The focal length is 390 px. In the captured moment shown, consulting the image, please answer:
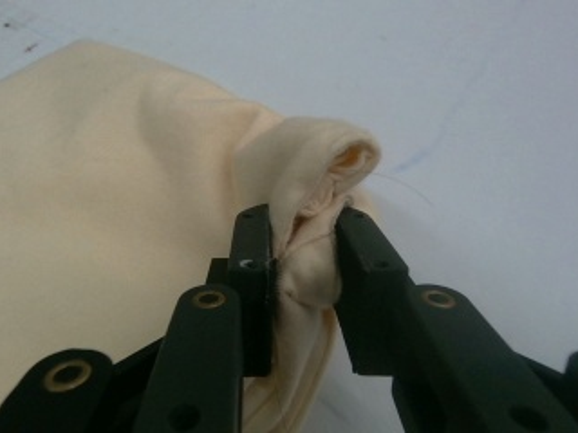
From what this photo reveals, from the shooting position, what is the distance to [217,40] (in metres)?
0.185

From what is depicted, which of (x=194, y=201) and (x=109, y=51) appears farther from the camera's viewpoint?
(x=109, y=51)

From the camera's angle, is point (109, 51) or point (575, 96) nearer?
point (575, 96)

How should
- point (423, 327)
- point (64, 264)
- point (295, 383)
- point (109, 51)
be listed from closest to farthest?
point (423, 327) < point (295, 383) < point (64, 264) < point (109, 51)

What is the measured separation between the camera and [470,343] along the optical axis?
0.190 feet

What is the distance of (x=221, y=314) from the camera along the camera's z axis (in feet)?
0.205

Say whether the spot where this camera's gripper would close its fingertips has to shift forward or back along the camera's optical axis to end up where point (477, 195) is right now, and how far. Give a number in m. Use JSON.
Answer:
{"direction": "forward", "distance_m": 0.021}

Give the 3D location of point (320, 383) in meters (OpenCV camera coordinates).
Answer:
(0.007, 0.040, 0.094)

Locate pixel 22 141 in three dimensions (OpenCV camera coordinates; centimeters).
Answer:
(-10.5, -3.0, 14.8)

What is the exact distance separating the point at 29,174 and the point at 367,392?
0.436 ft

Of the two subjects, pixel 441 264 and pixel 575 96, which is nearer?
pixel 441 264

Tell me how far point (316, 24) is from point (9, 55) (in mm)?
157

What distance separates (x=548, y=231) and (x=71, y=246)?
0.147 metres

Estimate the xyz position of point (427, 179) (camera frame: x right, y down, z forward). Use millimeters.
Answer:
(47, -13, 138)

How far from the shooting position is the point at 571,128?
0.146 metres

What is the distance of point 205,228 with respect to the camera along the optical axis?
0.114 metres

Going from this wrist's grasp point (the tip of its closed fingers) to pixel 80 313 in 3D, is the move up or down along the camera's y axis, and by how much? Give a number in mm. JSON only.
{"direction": "down", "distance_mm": 19}

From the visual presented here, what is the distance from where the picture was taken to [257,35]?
18.5 cm

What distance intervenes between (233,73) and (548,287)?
0.141 m

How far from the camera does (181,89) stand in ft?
0.517

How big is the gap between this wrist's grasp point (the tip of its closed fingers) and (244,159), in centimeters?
3.0

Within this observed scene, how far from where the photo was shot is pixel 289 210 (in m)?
0.093

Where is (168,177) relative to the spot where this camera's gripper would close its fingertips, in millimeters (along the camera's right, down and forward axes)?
(-41, -19, 16)

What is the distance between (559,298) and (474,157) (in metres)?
0.052

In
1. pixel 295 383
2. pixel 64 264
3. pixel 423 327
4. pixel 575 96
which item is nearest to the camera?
pixel 423 327

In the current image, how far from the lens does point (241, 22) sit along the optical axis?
7.52 inches

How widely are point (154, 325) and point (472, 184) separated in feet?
0.361
